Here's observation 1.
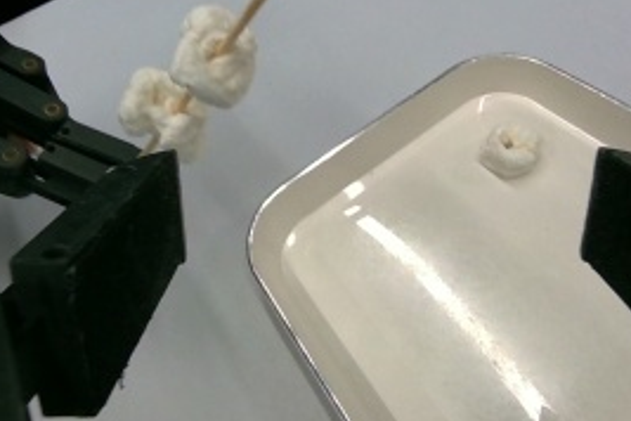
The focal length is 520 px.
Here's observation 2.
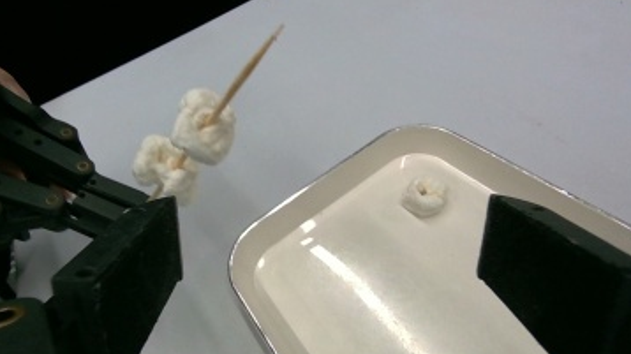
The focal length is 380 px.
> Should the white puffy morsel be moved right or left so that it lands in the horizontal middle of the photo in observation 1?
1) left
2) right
1
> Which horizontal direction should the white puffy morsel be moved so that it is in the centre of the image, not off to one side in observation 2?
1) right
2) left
2
